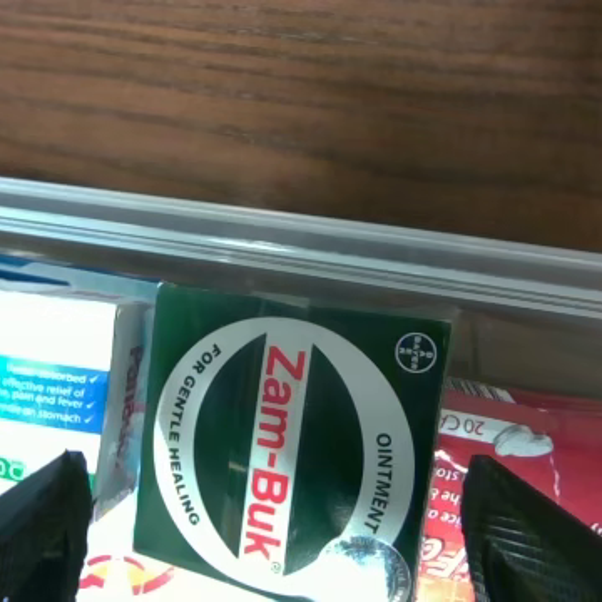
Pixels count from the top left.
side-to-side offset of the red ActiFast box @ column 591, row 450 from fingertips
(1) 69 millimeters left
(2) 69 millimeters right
(2) 69 millimeters right

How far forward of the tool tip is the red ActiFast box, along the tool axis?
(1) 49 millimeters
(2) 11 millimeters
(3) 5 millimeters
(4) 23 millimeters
(4) 23 millimeters

